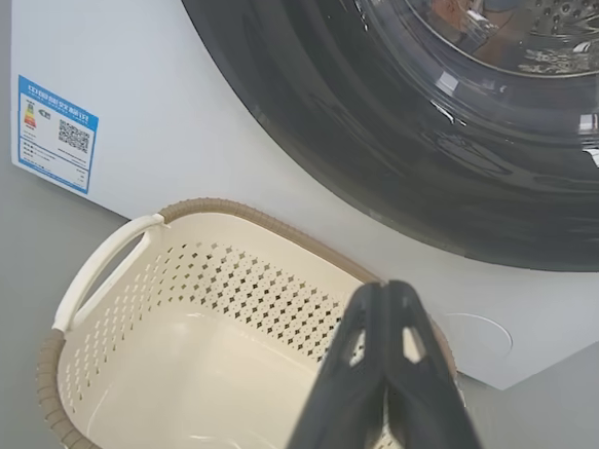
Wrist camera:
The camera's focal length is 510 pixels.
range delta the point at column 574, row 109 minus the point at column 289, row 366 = -20 cm
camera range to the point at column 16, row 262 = 49 cm
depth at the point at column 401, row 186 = 34 cm
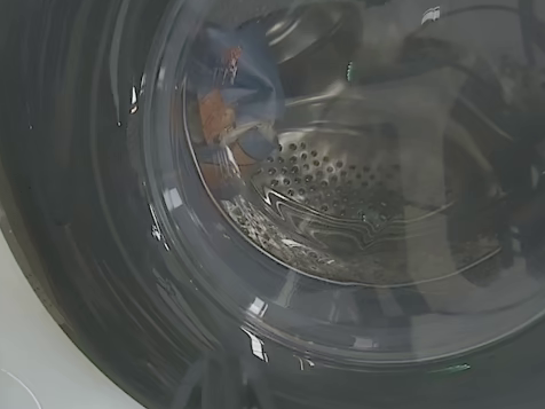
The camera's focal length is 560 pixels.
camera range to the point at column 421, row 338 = 38 cm
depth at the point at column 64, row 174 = 33 cm
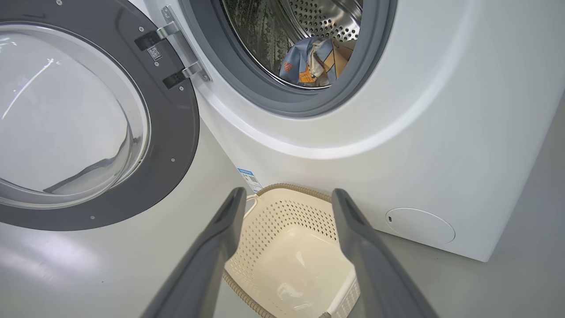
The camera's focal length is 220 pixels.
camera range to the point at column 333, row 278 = 43 cm
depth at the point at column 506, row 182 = 22 cm
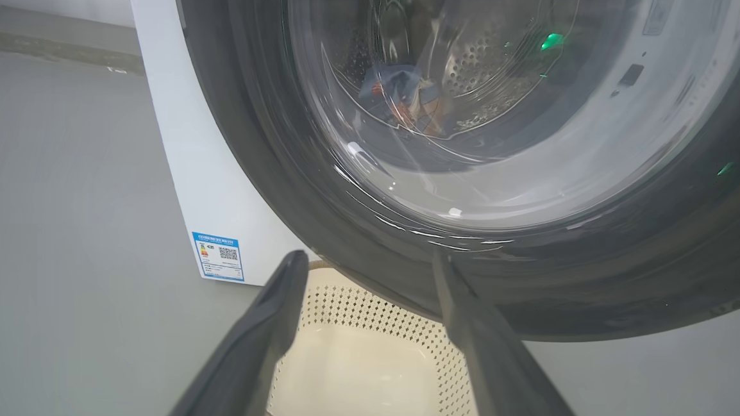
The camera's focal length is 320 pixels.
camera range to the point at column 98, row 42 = 87 cm
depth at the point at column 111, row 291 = 51 cm
